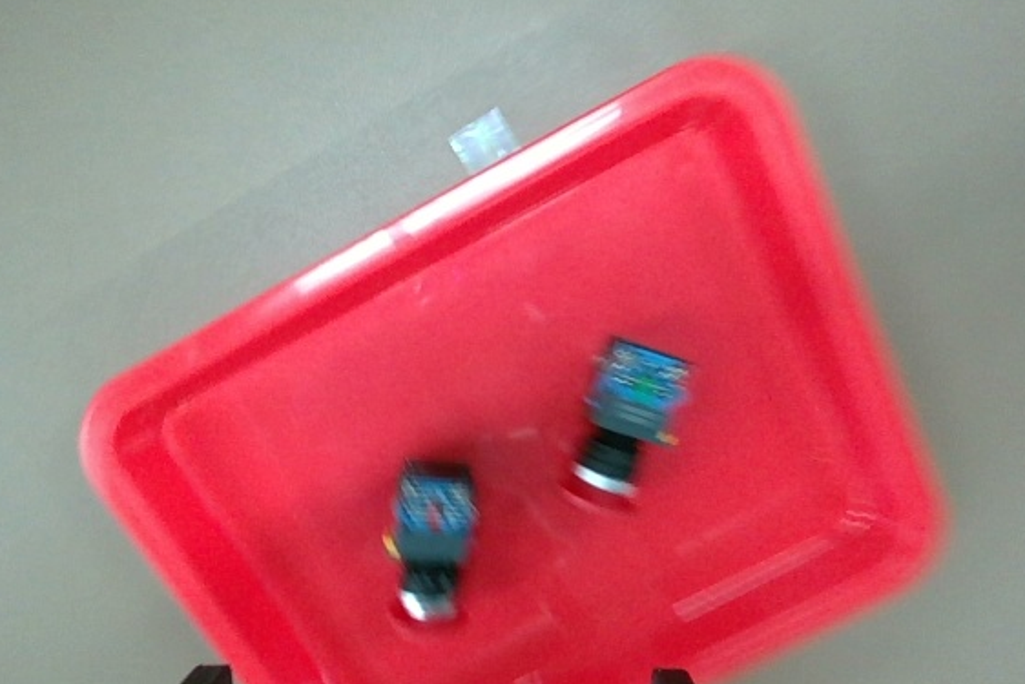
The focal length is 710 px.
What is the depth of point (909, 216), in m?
0.32
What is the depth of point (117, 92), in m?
0.29
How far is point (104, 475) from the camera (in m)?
0.30
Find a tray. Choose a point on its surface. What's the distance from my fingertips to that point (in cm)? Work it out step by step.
Where the fingertips would meet: at (444, 683), depth: about 16.4 cm
Tray: at (358, 374), depth: about 32.8 cm
Ahead = object depth - fingertip depth = 32.8 - 16.4 = 16.4 cm
Right of the fingertips: about -5.0 cm
Down from the fingertips: about -8.2 cm
Distance = sqrt(ahead^2 + right^2 + down^2) = sqrt(16.4^2 + (-5.0)^2 + (-8.2)^2) = 19.0 cm
